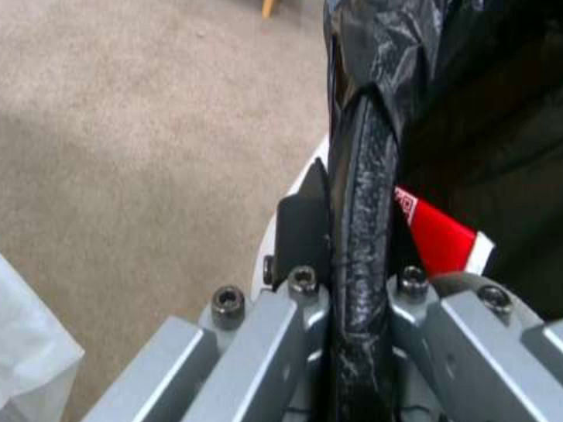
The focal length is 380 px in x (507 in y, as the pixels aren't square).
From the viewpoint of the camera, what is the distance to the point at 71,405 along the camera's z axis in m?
0.53

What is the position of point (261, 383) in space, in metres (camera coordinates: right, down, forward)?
(-0.004, 0.023, 0.070)

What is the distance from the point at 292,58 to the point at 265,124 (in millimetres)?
375

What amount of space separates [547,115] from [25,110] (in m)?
0.92

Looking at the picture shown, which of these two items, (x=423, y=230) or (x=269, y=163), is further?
(x=269, y=163)

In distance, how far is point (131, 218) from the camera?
733 millimetres

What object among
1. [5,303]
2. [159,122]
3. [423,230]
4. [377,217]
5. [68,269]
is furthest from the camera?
[159,122]

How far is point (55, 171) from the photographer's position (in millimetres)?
738

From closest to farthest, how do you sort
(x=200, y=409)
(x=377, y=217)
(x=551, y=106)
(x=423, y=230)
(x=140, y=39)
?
(x=200, y=409) < (x=377, y=217) < (x=423, y=230) < (x=551, y=106) < (x=140, y=39)

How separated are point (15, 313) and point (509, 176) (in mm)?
303

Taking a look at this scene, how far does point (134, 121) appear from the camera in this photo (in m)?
0.89

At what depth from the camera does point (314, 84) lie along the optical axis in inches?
50.14

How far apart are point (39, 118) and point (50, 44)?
0.23 m

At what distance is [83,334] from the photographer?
1.931 ft

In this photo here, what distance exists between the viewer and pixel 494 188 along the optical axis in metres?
0.20

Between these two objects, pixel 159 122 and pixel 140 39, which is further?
pixel 140 39

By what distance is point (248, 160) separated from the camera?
0.94 m

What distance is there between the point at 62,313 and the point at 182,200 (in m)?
0.27

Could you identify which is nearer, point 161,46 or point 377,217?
point 377,217

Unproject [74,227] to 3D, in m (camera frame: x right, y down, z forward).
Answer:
(-0.366, 0.021, 0.684)

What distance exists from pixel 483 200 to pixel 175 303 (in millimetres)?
556

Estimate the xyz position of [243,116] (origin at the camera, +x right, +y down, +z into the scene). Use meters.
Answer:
(-0.105, -0.196, 1.037)

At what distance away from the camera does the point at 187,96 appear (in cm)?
100.6
